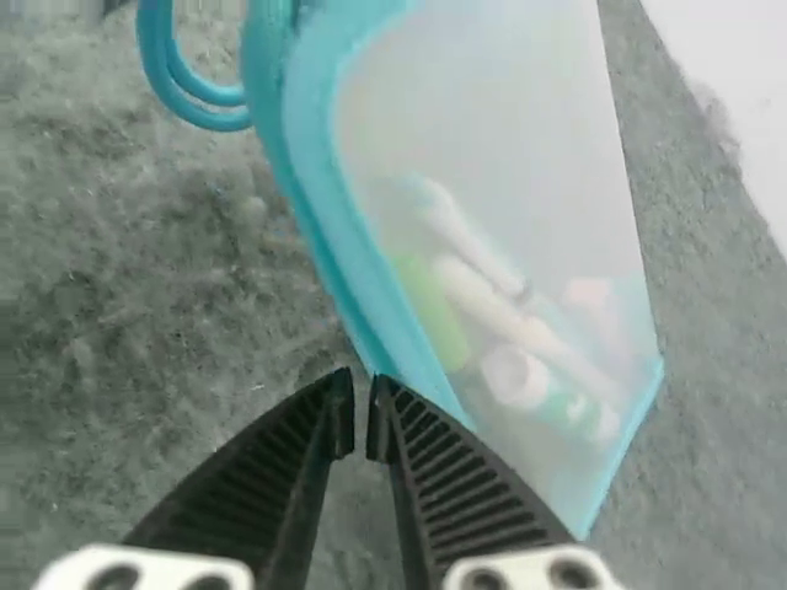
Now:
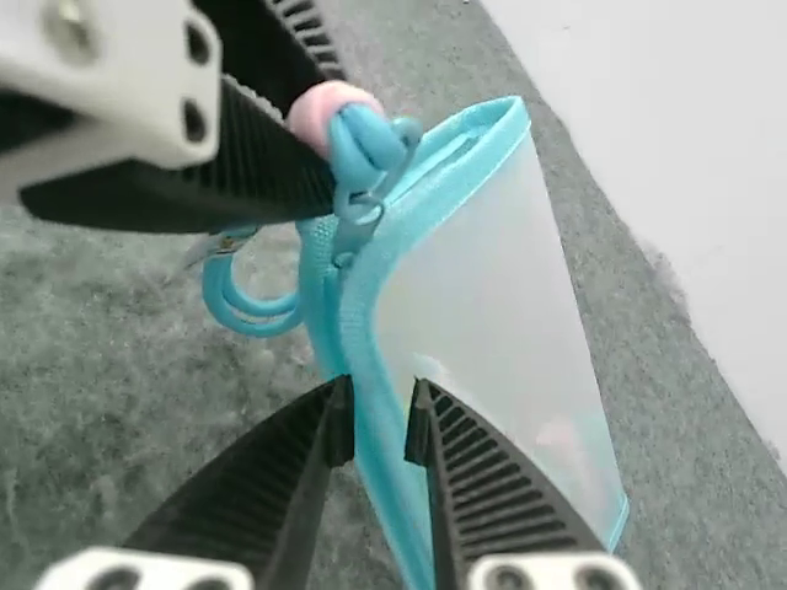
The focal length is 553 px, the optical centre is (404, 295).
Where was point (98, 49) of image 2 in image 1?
out of view
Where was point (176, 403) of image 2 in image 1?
[155, 259]
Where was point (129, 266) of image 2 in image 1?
[83, 97]
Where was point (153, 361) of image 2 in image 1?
[122, 212]
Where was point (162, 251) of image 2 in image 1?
[123, 80]
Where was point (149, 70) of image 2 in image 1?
out of view
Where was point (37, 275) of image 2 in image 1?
out of view
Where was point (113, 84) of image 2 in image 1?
out of view
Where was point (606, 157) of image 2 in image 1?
out of view
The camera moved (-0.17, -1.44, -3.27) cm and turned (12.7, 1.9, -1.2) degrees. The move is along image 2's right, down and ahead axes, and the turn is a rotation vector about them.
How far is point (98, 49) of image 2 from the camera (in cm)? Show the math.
Match in image 1: out of view, so can't triangulate
Estimated depth ≈ 6.6 cm
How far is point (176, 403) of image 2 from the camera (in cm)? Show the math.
Match in image 1: (155, 259)
Lens distortion: small
Without the rotation = (155, 259) rotated by (-12.7, -1.9, 1.2) degrees = (130, 377)
Disparity in x = 130 − 176 = -46 px
Pixels from centre = 130 − 404 = -274 px
Depth = (focal length × move right − pixels from centre × move ahead) / disparity = (553 × (-0.17) − (-274) × (-3.27)) / (-46) = (-94.01 − 895.98) / (-46) = -989.99 / (-46) = 21.5 cm
